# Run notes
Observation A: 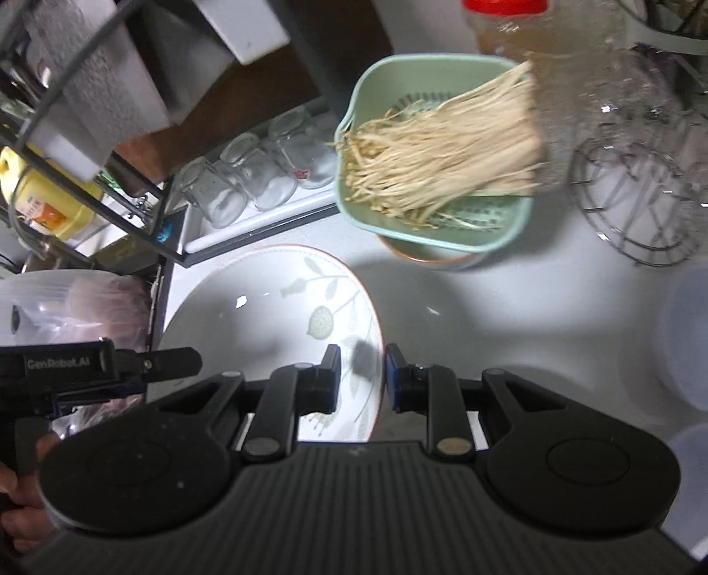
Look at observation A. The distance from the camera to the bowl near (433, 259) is 21.9 cm.
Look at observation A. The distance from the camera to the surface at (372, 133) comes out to 22.1 cm.
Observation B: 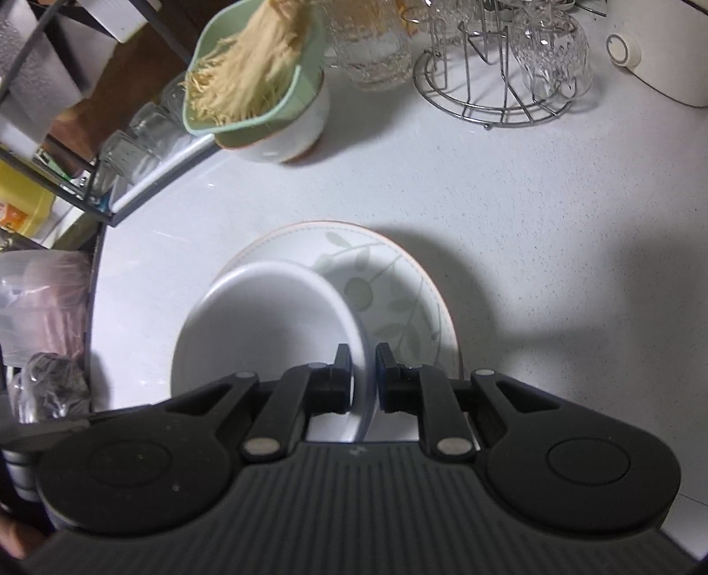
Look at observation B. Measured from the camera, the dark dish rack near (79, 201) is 33.9 cm away.
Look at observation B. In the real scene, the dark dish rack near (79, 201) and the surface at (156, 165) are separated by 13.4 cm, point to point.
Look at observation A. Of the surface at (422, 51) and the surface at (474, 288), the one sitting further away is the surface at (422, 51).
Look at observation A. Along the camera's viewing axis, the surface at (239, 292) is 19.5 cm out.
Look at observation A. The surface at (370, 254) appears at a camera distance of 31.5 cm.
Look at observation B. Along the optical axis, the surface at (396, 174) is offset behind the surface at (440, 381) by 17.5 cm.
